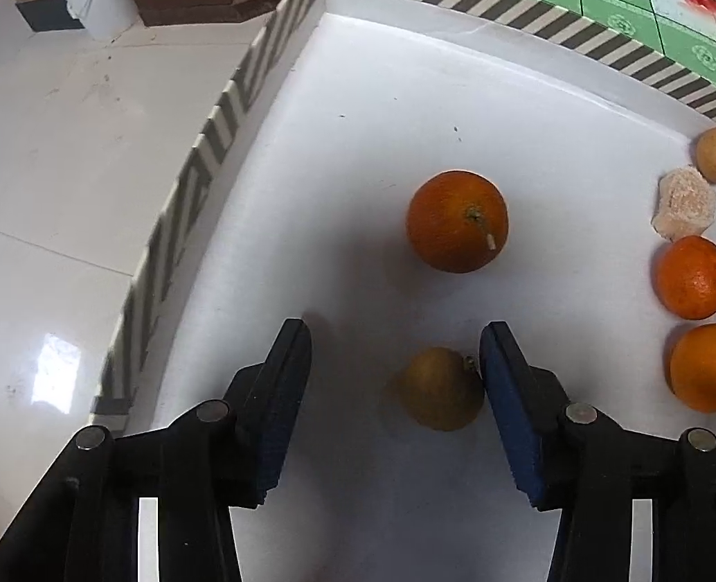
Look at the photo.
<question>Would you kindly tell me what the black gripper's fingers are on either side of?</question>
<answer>A small brownish-green fruit</answer>
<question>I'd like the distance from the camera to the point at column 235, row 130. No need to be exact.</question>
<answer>Roughly 13cm</answer>
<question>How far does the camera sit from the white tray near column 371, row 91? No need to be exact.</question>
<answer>Roughly 16cm</answer>
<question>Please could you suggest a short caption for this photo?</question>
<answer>Gripper reaching for fruit in a tray</answer>
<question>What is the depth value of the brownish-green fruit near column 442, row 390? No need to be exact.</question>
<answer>Roughly 12cm</answer>
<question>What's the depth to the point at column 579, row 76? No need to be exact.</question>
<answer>Roughly 15cm</answer>
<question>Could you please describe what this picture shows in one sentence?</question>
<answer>A black two-fingered gripper reaches into a white tray with a striped rim, with a small brownish-green fruit between its fingers and several orange fruits and other small items nearby.</answer>
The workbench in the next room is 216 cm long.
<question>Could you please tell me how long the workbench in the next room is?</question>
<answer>216 cm</answer>
